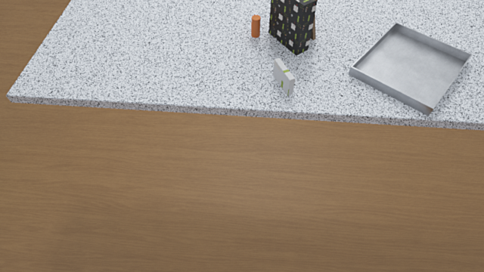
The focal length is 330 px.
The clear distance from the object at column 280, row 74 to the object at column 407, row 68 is 7 in.
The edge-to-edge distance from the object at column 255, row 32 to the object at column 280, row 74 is 7 in.
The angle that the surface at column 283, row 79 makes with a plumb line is 1°.
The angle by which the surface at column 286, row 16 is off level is 90°.
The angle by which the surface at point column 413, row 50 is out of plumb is 90°.
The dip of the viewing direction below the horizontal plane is 53°.
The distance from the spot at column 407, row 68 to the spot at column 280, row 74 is 14 in.
